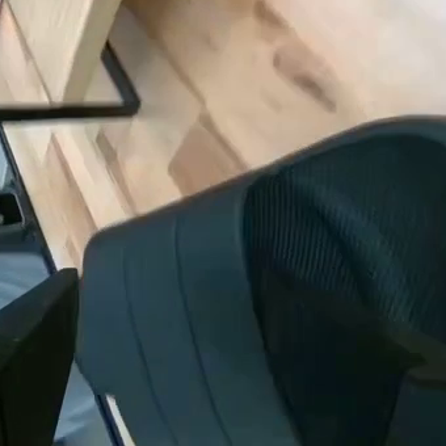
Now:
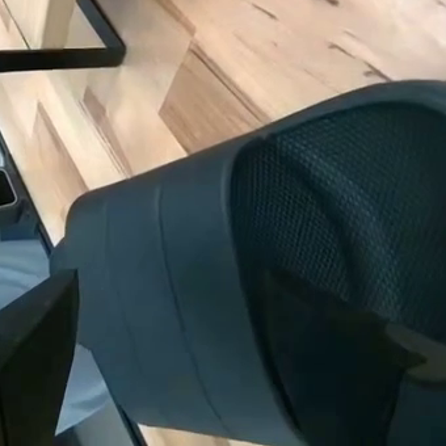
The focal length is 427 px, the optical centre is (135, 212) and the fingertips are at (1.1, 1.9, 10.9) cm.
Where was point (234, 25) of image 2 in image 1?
[242, 104]
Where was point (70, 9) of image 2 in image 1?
[93, 66]
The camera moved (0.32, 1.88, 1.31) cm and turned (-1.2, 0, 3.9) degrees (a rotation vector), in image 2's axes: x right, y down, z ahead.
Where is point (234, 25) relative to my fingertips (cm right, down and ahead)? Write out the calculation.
In image 1: (242, 104)
Lens distortion: small
Corrected for the turn = (242, 104) rotated by (1.2, 0, -3.9) degrees = (235, 87)
Parallax in y = 87 - 25 = 62 px
Pixels from centre = 87 - 212 = -125 px
Depth = (focal length * move down - pixels from centre * move ahead) / parallax = (427 * 1.88 - (-125) * 1.31) / 62 = (802.76 - (-163.75)) / 62 = 966.51 / 62 = 15.6 cm
Right of the camera = (x - centre x) * depth / focal length = (234 - 135) * 15.6 / 427 = 3.6 cm
Down from the camera = (y - centre y) * depth / focal length = (25 - 212) * 15.6 / 427 = -6.8 cm
Offset = (right, down, depth) - fingertips = (3.6, -6.8, 15.6) - (1.1, 1.9, 10.9) = (2.5, -8.7, 4.7) cm
Would closing now pinch that exact spot? no
